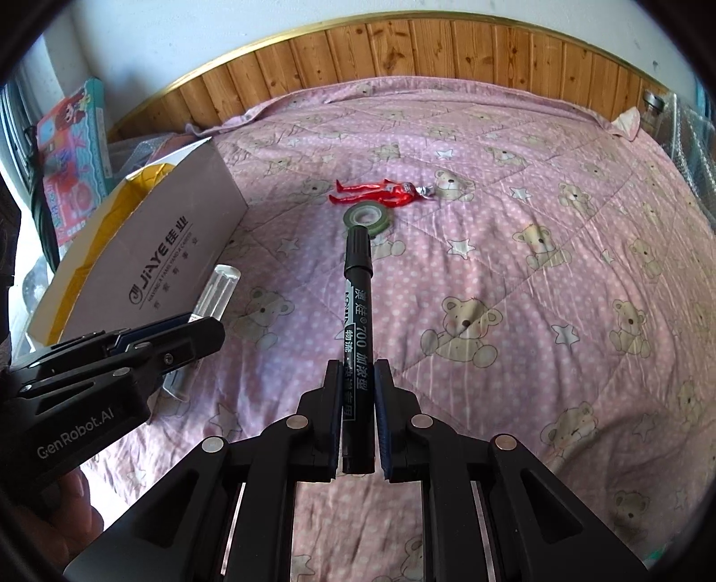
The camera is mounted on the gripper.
[INFO] point (219, 444) depth from viewpoint: 6.5 centimetres
[INFO] point (280, 147) to point (319, 449) straight line: 51.7 centimetres
[INFO] more remote of point (341, 326) and point (280, 147): point (280, 147)
[INFO] point (459, 386) / point (444, 241) distance: 14.0 centimetres
[INFO] distance point (560, 384) to point (341, 326): 18.1 centimetres
[INFO] camera-to-point (444, 241) distance: 25.4 centimetres
